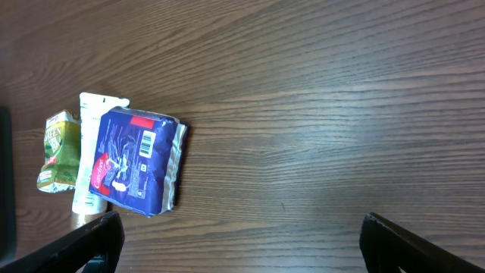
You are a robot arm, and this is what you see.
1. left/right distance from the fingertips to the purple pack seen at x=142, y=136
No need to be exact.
Roughly 13 centimetres to the left.
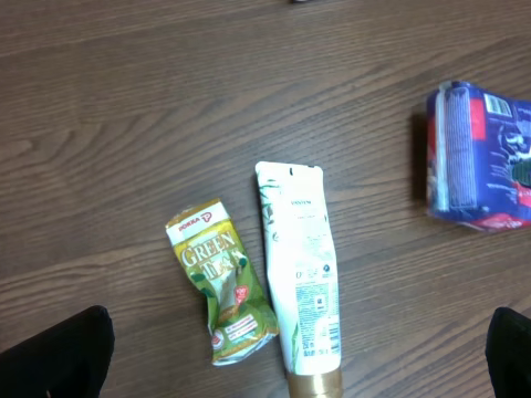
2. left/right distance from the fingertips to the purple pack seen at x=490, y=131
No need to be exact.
Roughly 18 centimetres to the right.
